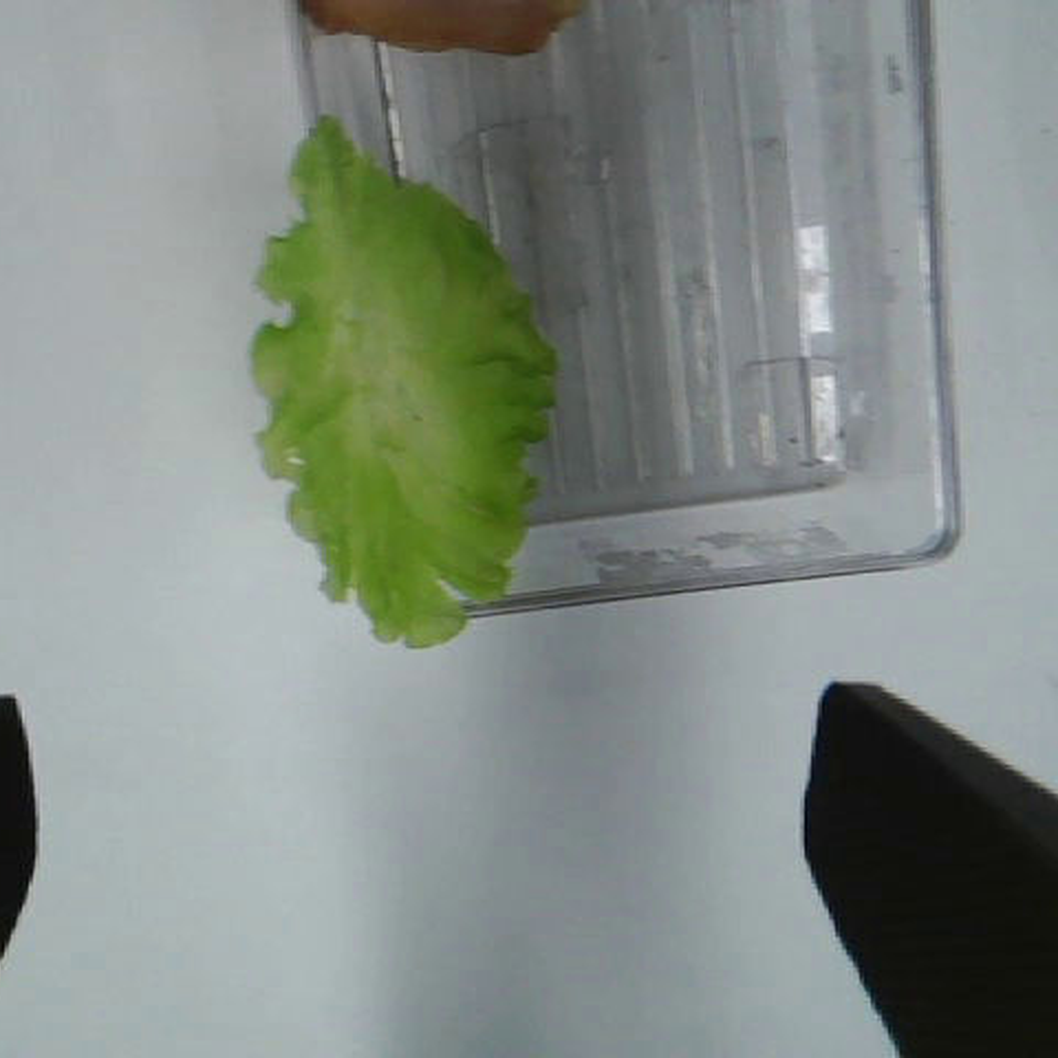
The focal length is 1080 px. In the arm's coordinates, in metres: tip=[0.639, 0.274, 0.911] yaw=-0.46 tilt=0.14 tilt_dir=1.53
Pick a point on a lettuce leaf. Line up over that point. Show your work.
Lettuce leaf: pixel (406, 419)
Going straight down, the gripper lands at: (442, 465)
Error right in the picture ≈ -0.009 m
Error up in the picture ≈ 0.012 m
Picture right, in the arm's axes = (cos(yaw), sin(yaw)) = (cos(-0.46), sin(-0.46)) = (0.896, -0.444)
Picture up, in the arm's axes = (-sin(yaw), cos(yaw)) = (0.444, 0.896)
Move = error right × picture right + error up × picture up = -0.009 × (0.896, -0.444) + 0.012 × (0.444, 0.896) = (-0.003, 0.015) m
New position = tip + move = (0.639, 0.274) + (-0.003, 0.015) = (0.636, 0.289) m
Length of the move = √((-0.003)² + 0.015²) = 0.015 m
Lined up before moving (within 0.02 m)? 0.015 < 0.02, so yes
